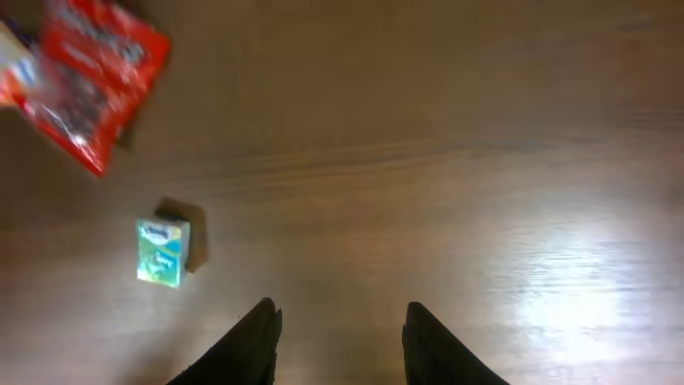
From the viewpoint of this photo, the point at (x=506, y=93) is 307 mm away.
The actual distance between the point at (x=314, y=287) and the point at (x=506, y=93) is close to 279 mm.
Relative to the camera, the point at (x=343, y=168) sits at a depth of 353 mm.
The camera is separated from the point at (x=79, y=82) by 349 mm.
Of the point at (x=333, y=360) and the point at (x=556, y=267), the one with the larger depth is the point at (x=333, y=360).
